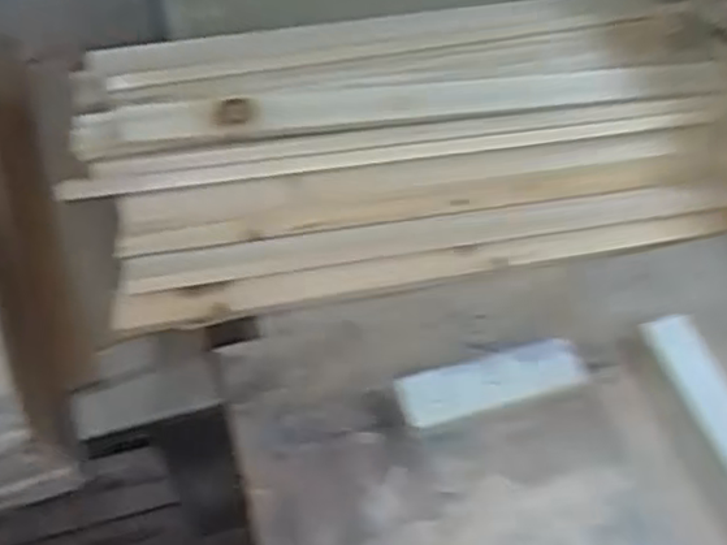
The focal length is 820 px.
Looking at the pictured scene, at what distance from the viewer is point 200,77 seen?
581 millimetres

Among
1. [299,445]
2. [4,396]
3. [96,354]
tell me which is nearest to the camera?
[299,445]

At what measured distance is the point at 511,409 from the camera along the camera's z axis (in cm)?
45.9

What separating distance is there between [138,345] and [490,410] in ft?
1.256

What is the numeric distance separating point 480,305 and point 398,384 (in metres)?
0.081

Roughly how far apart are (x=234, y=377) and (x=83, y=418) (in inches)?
12.28

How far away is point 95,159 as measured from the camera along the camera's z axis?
0.518 meters

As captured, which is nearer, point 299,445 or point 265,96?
point 299,445

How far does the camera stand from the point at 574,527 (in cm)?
43.1

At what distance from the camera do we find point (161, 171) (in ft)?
1.697

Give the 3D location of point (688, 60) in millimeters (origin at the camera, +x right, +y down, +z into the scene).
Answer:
(259, -169, 632)

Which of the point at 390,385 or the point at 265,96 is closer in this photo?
the point at 390,385

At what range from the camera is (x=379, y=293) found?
505mm

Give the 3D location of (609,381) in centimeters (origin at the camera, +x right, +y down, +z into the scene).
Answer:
(14.5, 6.4, 47.4)

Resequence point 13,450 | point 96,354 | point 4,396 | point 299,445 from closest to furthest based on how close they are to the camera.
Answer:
point 299,445
point 4,396
point 13,450
point 96,354

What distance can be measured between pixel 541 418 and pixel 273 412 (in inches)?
5.93

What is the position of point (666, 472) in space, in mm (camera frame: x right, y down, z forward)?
(169, 112, 449)

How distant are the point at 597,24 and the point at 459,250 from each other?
250 mm

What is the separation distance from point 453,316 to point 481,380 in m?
0.051

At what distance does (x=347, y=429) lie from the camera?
453mm

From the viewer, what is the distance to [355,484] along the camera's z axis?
43.5 centimetres

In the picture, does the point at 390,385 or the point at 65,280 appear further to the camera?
the point at 65,280

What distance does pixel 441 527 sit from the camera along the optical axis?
1.397 feet
